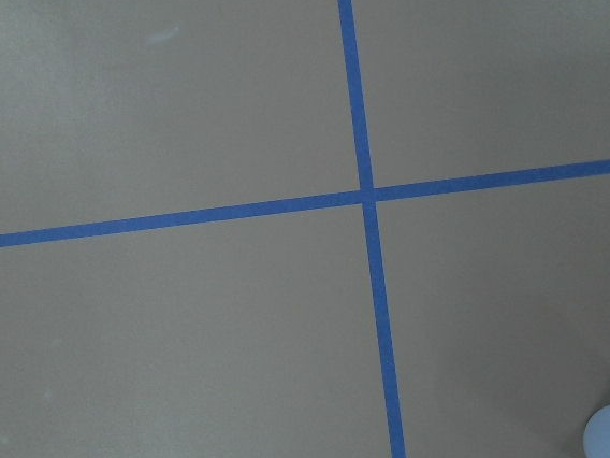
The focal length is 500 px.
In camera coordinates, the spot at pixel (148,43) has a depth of 0.39 metres.
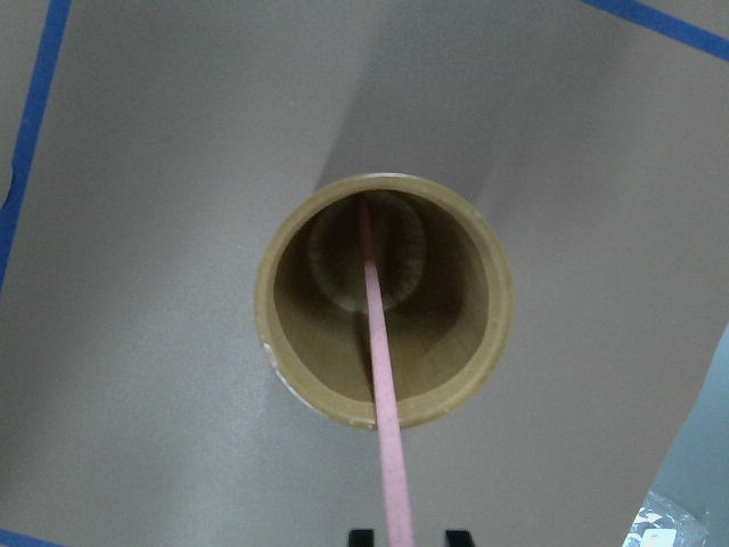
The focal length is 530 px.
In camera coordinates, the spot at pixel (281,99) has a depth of 0.27 metres.
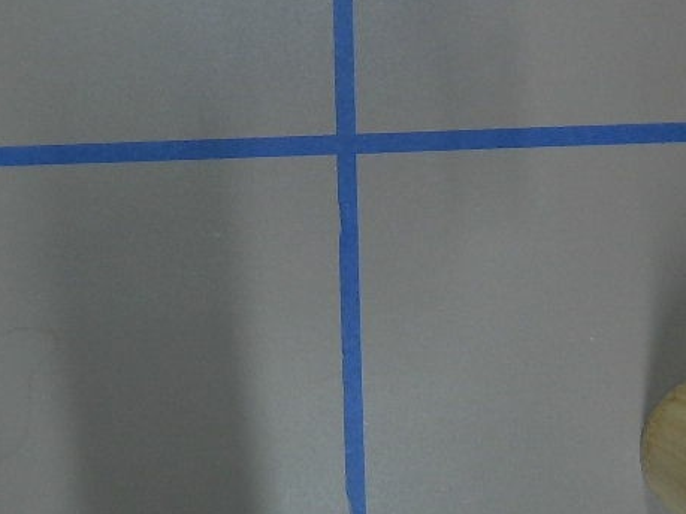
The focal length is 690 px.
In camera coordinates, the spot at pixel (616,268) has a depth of 0.35 metres.
